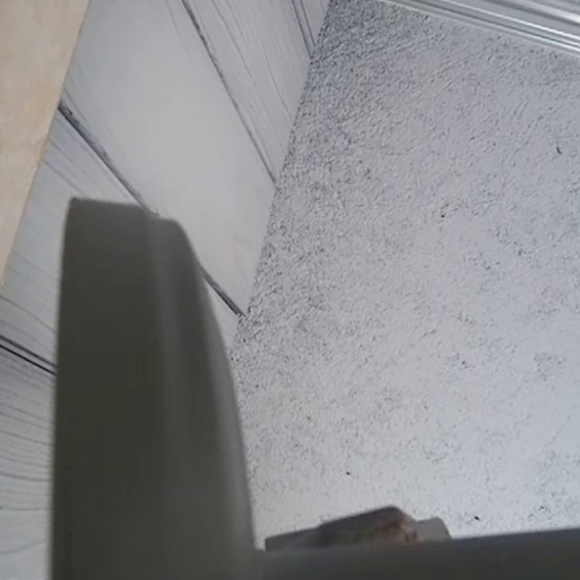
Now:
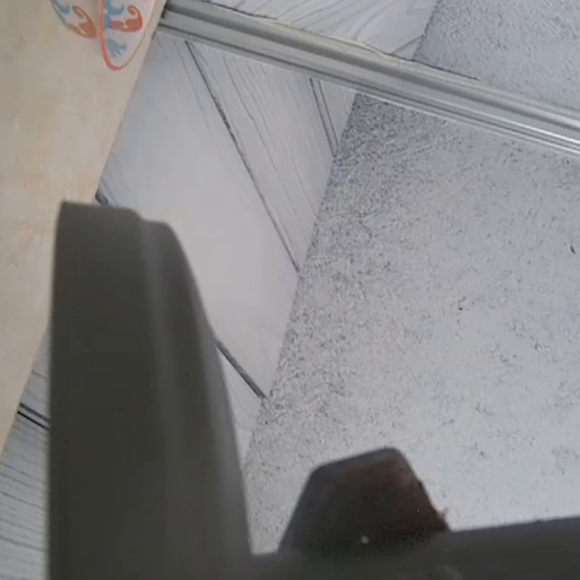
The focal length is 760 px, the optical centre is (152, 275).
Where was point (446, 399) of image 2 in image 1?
[427, 308]
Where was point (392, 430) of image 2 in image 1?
[373, 343]
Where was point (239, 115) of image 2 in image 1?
[209, 16]
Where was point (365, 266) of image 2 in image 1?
[344, 173]
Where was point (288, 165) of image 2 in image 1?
[263, 69]
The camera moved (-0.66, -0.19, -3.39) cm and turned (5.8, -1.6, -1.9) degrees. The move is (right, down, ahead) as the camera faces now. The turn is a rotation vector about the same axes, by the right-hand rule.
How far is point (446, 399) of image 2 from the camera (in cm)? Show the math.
Same point in image 1: (427, 308)
Lens distortion: small, but non-square pixels can throw off triangulation
Depth by eye ~ 74.5 cm
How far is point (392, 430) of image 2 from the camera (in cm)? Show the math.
Same point in image 1: (373, 343)
Lens distortion: small, but non-square pixels can throw off triangulation
Depth by eye ~ 74.2 cm
